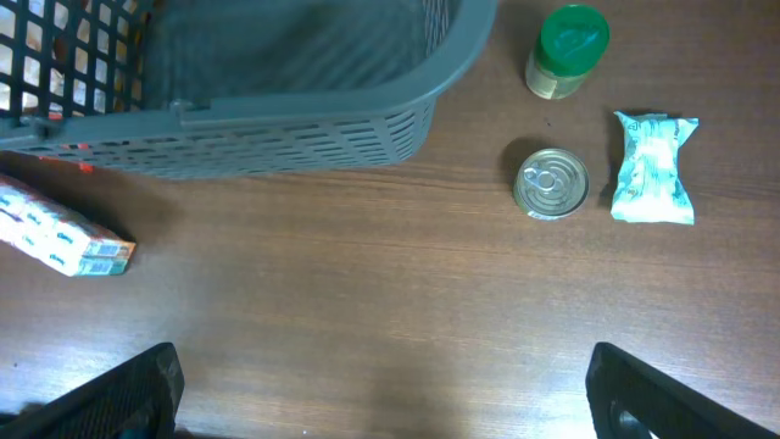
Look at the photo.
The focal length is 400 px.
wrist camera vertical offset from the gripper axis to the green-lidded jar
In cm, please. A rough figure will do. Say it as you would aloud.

up: six centimetres

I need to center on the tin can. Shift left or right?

right

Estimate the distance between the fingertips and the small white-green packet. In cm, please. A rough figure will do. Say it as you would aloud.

forty-four centimetres

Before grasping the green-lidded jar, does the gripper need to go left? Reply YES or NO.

NO

